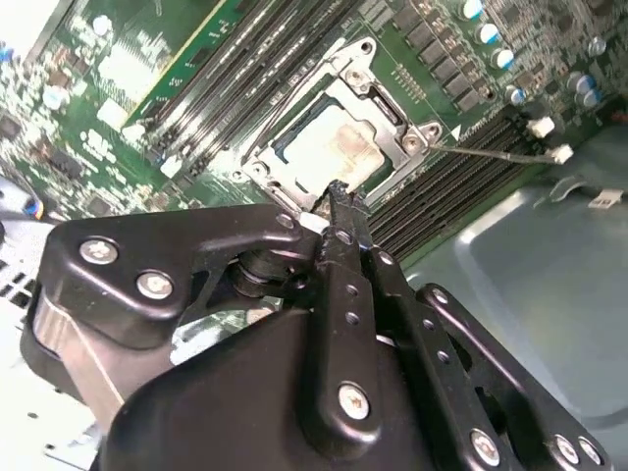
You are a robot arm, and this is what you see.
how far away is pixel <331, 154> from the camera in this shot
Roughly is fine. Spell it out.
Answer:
Two hundred five millimetres
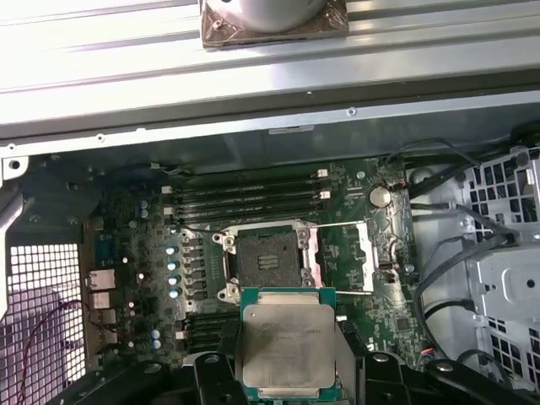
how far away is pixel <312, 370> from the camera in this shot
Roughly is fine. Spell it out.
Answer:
One hundred fifty-five millimetres
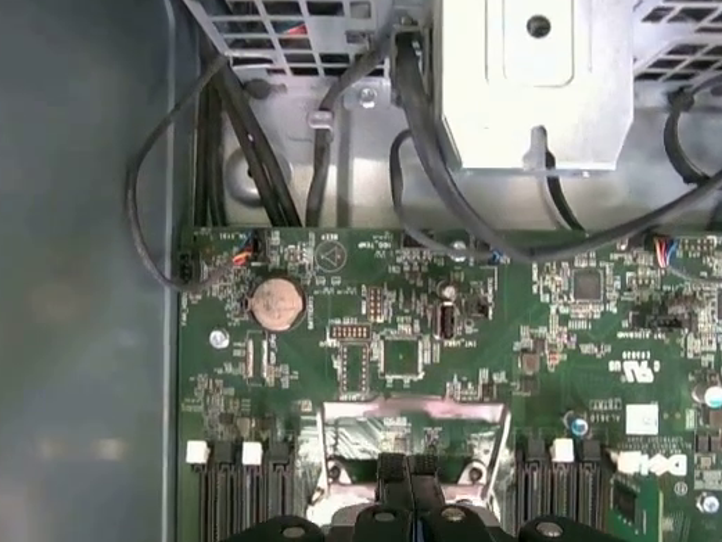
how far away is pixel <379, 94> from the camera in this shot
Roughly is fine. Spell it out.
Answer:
Two hundred thirty-one millimetres
